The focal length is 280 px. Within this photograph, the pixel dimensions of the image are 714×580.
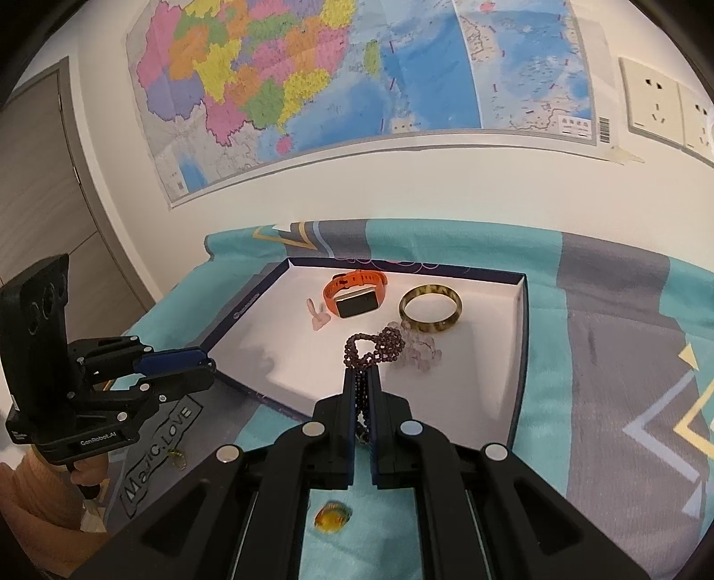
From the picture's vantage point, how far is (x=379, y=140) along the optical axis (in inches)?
11.34

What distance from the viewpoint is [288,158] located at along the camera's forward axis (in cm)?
35.9

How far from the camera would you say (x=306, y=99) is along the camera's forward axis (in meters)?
0.281

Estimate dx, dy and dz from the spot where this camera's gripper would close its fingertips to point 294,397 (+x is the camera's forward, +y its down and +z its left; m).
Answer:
(0.094, 0.040, 0.057)

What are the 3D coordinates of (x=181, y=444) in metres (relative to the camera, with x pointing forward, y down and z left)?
(0.202, 0.132, 0.173)

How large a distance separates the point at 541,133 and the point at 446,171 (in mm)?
126

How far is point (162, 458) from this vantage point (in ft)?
0.619

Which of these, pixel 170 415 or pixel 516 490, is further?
pixel 170 415

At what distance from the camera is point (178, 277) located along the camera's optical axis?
0.901m

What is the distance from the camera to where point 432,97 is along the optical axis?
0.736 ft

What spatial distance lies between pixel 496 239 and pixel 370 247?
6.67 inches

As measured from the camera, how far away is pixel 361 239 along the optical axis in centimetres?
37.1

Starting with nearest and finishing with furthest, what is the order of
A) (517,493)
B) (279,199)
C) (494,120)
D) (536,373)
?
(517,493) → (536,373) → (494,120) → (279,199)

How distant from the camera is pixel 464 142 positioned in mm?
245

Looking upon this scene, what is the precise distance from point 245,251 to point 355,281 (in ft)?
1.004

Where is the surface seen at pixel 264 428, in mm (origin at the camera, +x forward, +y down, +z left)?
(206, 101, 79)

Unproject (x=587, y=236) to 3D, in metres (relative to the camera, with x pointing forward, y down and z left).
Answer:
(0.228, -0.085, -0.267)

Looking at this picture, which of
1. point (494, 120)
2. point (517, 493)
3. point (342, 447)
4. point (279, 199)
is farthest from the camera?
point (279, 199)

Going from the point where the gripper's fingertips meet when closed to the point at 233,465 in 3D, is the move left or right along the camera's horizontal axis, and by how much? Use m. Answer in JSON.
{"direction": "left", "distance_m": 0.035}

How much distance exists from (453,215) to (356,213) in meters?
0.137

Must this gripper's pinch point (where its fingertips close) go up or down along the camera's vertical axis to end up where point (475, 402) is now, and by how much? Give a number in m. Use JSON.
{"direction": "down", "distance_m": 0.032}

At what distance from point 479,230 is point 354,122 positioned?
20.3 cm

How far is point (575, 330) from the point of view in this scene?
0.191 meters

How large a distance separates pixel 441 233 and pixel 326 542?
0.328m

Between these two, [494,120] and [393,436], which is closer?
[393,436]

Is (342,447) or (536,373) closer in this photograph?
(342,447)

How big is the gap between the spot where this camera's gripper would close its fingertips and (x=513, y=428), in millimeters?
97
